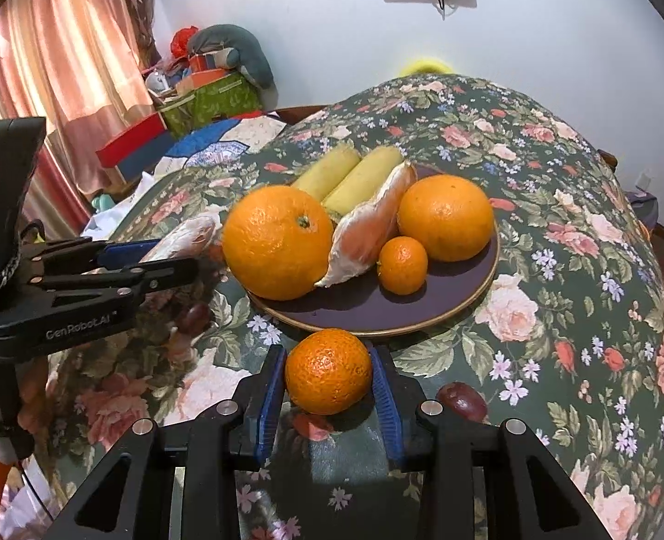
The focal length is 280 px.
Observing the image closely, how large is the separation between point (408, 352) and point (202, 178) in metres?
0.293

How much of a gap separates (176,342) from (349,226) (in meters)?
0.135

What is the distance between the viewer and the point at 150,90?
4.017ft

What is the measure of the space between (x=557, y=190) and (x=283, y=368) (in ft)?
1.077

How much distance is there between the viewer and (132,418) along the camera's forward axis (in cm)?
12.5

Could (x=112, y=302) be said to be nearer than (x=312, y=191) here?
Yes

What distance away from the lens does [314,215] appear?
0.505ft

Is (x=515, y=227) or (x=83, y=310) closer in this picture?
(x=83, y=310)

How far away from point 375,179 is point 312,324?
121 millimetres

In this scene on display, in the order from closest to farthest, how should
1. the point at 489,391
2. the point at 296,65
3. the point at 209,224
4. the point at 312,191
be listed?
the point at 489,391 < the point at 209,224 < the point at 312,191 < the point at 296,65

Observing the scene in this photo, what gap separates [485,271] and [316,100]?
1.590 metres

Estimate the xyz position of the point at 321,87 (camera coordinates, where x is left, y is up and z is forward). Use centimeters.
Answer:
(5.4, 99.8, 133.8)

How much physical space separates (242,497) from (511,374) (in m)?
0.148

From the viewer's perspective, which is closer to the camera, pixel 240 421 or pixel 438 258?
pixel 240 421

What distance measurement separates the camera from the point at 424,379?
0.131 metres

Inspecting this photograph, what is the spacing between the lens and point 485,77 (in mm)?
931

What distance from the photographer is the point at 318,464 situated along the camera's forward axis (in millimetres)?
109

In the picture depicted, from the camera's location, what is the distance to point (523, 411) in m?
0.106

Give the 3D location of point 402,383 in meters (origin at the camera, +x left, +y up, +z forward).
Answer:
(-0.024, -0.038, 0.089)

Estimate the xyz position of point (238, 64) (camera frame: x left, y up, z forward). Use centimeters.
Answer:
(50.6, 114.8, 122.2)

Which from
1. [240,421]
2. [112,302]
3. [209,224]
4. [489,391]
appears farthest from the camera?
[209,224]

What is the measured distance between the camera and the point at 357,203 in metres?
0.189

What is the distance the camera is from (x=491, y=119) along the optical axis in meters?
0.357
